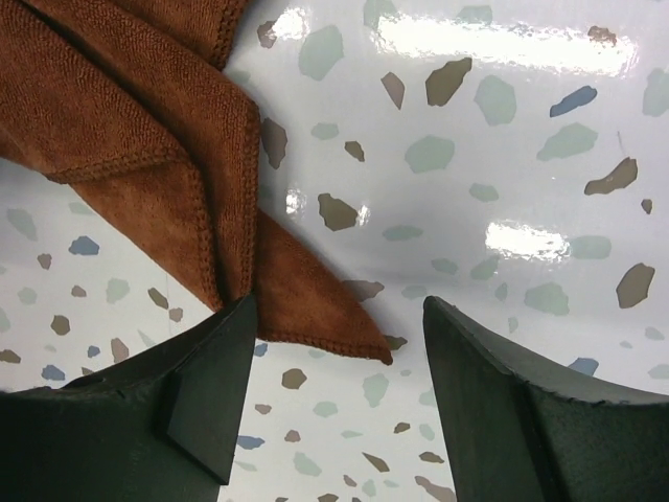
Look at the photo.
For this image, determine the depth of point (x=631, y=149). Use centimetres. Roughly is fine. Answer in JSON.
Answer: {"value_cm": 15}
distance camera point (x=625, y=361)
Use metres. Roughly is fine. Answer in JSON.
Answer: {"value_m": 0.18}
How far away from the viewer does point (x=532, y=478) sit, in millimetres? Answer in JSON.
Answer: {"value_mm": 67}
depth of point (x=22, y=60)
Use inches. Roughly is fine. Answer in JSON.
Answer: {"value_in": 6}
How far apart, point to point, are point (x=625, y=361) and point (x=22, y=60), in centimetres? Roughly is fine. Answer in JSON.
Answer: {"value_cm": 27}
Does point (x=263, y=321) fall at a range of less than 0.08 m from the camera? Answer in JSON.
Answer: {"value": false}
